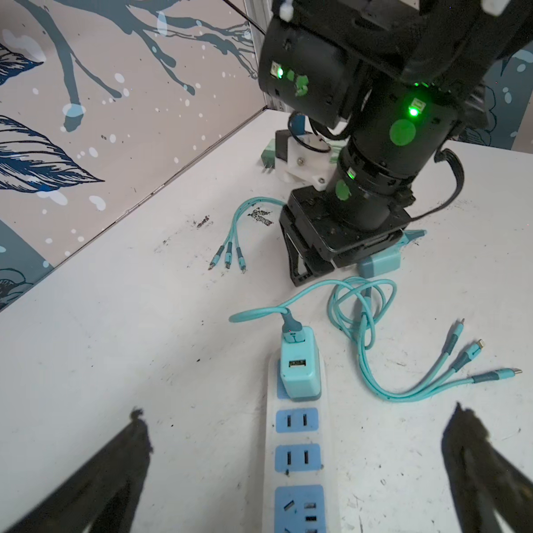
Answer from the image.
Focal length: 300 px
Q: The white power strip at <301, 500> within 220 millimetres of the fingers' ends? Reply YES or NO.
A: YES
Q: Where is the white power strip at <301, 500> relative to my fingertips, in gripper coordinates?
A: 8 millimetres to the right, 141 millimetres down and 52 millimetres forward
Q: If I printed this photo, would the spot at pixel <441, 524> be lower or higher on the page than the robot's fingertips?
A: lower
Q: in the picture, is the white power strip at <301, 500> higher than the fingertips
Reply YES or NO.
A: NO
